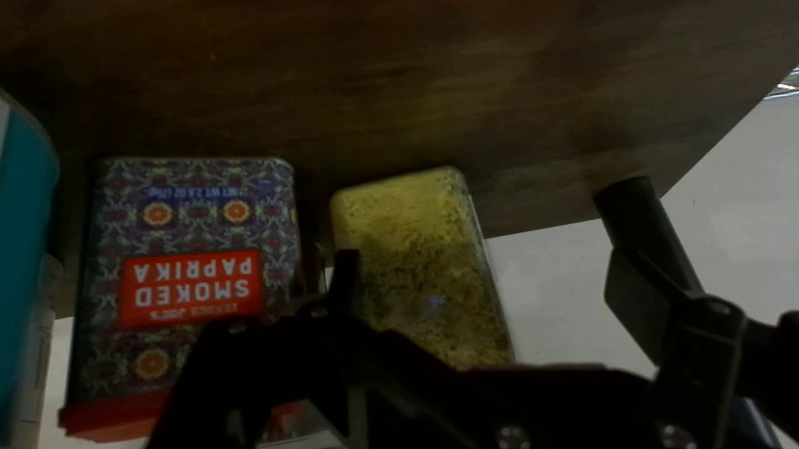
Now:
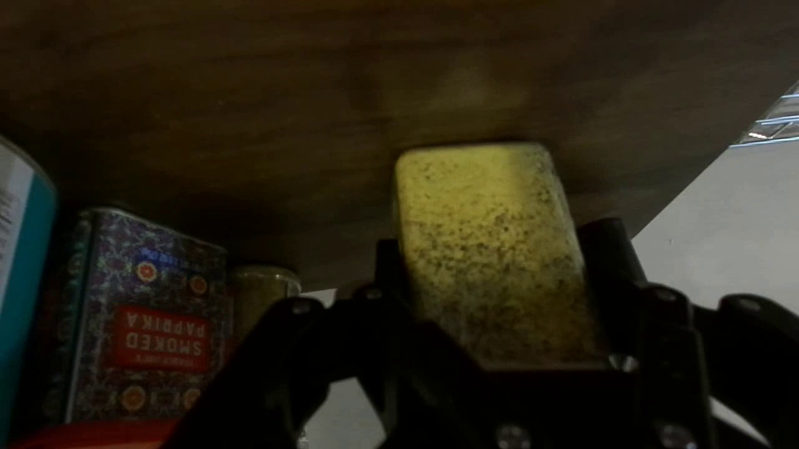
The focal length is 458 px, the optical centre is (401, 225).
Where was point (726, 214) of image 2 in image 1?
[756, 173]
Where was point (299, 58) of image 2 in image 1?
out of view
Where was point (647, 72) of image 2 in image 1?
out of view
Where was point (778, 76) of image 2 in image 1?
out of view
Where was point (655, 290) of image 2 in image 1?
on the gripper
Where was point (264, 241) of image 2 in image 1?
hidden
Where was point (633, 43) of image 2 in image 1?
out of view
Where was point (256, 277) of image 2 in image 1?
hidden
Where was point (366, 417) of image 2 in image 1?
hidden
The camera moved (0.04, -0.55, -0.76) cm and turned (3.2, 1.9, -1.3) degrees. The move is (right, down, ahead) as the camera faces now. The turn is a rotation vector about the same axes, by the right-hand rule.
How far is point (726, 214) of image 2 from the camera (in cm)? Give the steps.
In image 1: (756, 173)
Lens distortion: small
Corrected for the turn = (756, 173) rotated by (-3.2, -1.9, 1.3) degrees = (732, 207)
Parallax in y = 207 − 214 = -7 px, too small to triangulate
Depth by eye ≈ 43.6 cm
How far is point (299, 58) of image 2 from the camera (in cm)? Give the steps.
In image 1: out of view, so can't triangulate
Depth by eye ≈ 12.2 cm
